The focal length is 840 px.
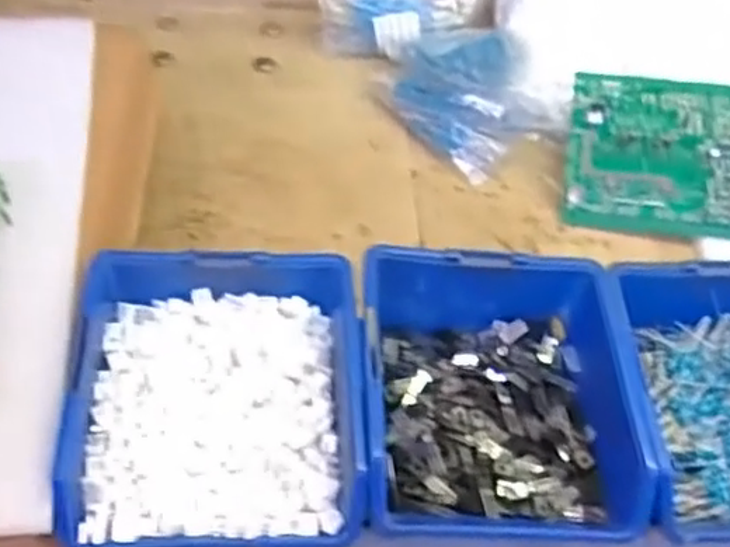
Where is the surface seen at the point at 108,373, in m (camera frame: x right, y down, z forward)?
(-0.110, 0.043, 0.361)

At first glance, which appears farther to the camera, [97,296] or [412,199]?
[412,199]

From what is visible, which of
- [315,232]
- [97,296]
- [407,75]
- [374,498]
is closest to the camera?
[374,498]

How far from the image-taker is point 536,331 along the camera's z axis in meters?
0.430

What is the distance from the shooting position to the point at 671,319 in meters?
0.418

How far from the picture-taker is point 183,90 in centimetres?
55.6

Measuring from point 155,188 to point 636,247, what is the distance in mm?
288

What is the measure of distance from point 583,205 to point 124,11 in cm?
34.8

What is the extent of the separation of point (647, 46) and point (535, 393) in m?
0.287

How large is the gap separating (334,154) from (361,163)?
0.71 inches

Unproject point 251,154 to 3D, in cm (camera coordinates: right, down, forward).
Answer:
(-7.0, -7.4, 52.2)

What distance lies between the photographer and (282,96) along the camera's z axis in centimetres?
56.4

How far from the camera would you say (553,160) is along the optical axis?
21.31 inches

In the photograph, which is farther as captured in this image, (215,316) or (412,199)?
(412,199)

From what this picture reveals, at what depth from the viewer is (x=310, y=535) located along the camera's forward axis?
33.5 centimetres

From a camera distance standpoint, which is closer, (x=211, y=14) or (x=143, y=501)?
(x=143, y=501)

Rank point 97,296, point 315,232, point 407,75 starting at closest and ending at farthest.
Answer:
point 97,296 < point 315,232 < point 407,75

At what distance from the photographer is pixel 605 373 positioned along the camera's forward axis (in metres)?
0.385

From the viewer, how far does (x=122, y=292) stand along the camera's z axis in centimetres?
38.9

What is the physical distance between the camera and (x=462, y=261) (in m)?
0.398

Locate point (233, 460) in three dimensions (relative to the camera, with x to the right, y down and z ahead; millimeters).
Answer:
(-55, 79, 354)

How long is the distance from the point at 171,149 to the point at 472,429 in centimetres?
25.8
